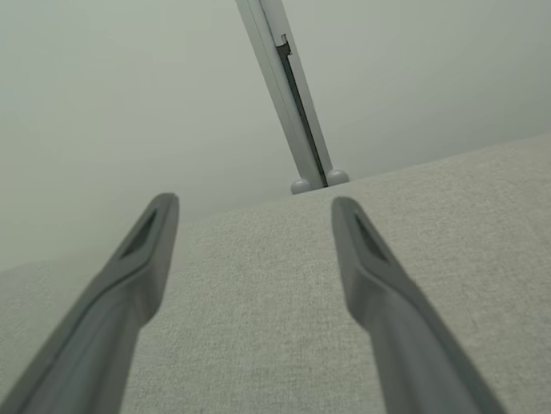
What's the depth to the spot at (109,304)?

Around 71 millimetres.

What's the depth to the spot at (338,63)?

Around 614 millimetres.

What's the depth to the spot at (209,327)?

Around 296 millimetres.

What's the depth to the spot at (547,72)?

Around 581 millimetres.

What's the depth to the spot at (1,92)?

Around 712 millimetres.

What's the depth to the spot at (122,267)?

Around 80 millimetres.

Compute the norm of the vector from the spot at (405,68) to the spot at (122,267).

It's about 619 millimetres.

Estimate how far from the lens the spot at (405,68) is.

I'd estimate 606 millimetres.

